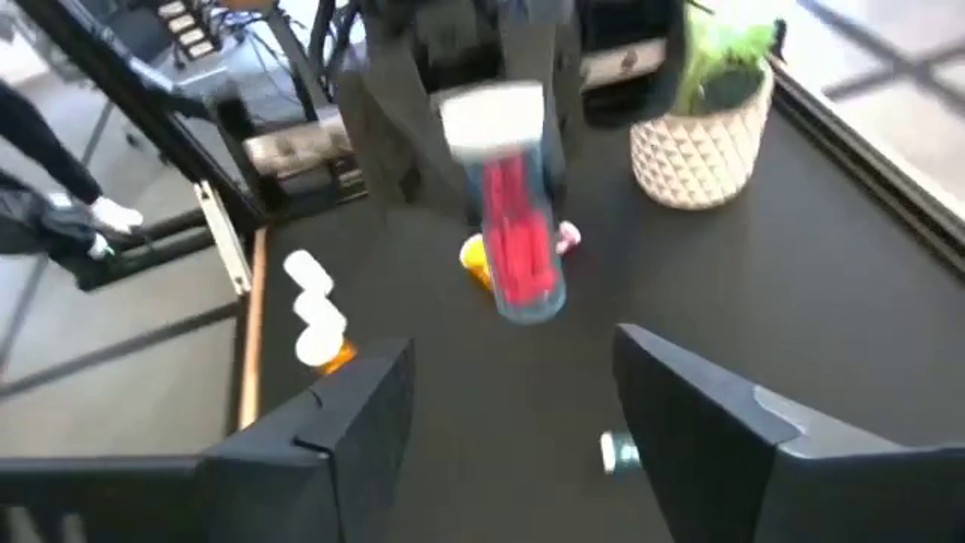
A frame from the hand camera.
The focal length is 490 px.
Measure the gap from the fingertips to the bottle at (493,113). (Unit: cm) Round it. Approx. 6 cm
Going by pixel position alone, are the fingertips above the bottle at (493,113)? No
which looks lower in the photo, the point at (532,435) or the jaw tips The point at (532,435)
